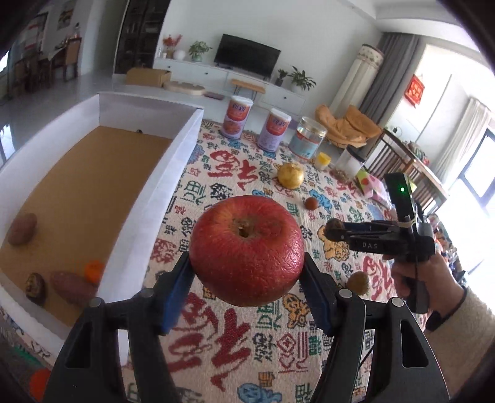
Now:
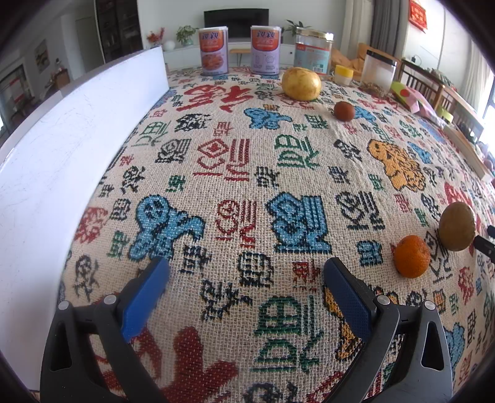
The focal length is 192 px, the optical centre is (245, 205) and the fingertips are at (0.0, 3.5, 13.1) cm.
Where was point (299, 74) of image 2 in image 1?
[292, 173]
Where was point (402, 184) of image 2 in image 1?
[331, 256]
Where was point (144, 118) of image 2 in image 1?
[184, 172]
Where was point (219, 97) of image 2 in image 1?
[236, 172]
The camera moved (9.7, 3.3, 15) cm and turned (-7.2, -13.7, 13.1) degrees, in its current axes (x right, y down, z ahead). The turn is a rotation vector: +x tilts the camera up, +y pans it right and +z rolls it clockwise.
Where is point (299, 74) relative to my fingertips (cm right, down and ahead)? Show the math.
Same point in image 1: (292, 173)
Lens distortion: too large to triangulate
Estimated depth ≈ 22.1 cm
Right of the camera ≈ 7.8 cm
Down from the camera ≈ -18.8 cm
Offset = (right, down, depth) - fingertips = (7.8, -18.8, 22.1) - (0.0, 3.5, 13.1) = (7.8, -22.3, 9.0) cm
Would closing now pinch that exact spot? no
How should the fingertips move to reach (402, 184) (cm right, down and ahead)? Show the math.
Same point in image 1: (331, 256)
Lens distortion: too large to triangulate
Estimated depth ≈ 15.4 cm
Right of the camera ≈ 17.0 cm
Down from the camera ≈ -2.3 cm
Offset = (right, down, depth) - fingertips = (17.0, -2.3, 15.4) - (0.0, 3.5, 13.1) = (17.0, -5.8, 2.3) cm
Would closing now pinch that exact spot? no
